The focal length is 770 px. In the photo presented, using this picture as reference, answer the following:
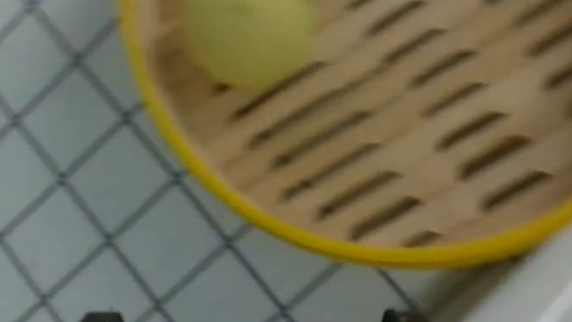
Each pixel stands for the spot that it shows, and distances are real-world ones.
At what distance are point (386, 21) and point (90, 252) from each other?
0.608 feet

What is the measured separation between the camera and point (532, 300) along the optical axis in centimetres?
32.6

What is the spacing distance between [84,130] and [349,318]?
16.6 centimetres

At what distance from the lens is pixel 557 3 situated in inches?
13.10

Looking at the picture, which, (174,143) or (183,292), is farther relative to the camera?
(183,292)

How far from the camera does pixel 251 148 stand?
1.130ft

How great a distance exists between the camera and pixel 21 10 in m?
0.416

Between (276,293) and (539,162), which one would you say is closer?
(539,162)

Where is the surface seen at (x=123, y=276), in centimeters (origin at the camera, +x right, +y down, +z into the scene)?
(-8.2, 5.8, 38.5)

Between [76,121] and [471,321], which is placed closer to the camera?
[471,321]

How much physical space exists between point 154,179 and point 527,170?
176mm

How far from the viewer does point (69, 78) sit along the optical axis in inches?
15.96

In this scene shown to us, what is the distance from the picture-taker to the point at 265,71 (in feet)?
1.059

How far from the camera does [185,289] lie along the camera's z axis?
377 mm

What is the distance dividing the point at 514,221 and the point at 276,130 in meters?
0.106

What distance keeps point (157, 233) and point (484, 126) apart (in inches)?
6.43

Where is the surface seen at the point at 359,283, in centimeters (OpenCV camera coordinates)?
(3.3, 5.6, 35.9)

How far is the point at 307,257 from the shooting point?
0.366 m

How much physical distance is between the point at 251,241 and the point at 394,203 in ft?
0.256

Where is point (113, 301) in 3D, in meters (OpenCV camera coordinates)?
(-0.086, 0.071, 0.384)

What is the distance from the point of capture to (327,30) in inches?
13.76
